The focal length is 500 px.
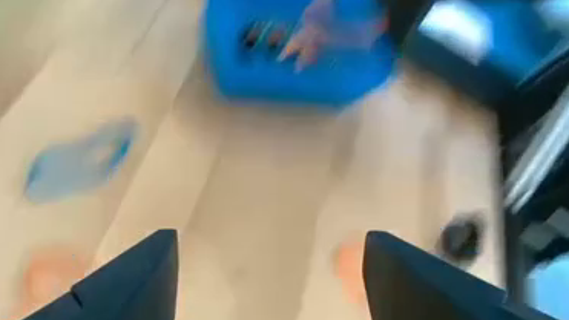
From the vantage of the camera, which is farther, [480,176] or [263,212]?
[480,176]

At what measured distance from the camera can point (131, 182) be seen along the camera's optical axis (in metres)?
0.325

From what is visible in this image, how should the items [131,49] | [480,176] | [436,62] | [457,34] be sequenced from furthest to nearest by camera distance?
[457,34], [436,62], [480,176], [131,49]

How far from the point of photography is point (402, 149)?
19.25 inches

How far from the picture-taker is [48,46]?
13.63 inches

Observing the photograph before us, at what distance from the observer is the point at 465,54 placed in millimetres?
601

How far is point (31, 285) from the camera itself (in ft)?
0.859

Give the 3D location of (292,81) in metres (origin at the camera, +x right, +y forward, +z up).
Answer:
(0.005, 0.399, 0.062)

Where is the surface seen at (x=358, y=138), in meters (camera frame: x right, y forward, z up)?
(0.065, 0.465, 0.019)

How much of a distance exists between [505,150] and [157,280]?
55.7 cm

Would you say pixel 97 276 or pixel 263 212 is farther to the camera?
pixel 263 212

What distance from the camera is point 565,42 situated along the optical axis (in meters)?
0.578

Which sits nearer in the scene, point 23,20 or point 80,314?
point 80,314

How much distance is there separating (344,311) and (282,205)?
0.289ft

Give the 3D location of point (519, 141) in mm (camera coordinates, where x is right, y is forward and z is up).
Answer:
(255, 580, 20)

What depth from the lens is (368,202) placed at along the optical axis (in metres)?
0.430

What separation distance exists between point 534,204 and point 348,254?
1.270 ft

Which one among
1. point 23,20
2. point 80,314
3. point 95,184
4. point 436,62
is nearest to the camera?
point 80,314

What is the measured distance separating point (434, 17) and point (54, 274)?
0.516 meters

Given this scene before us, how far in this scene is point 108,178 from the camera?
1.044ft

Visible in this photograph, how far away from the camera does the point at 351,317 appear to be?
0.362m

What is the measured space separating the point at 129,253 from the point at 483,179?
0.496 metres

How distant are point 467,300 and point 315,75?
0.330 m
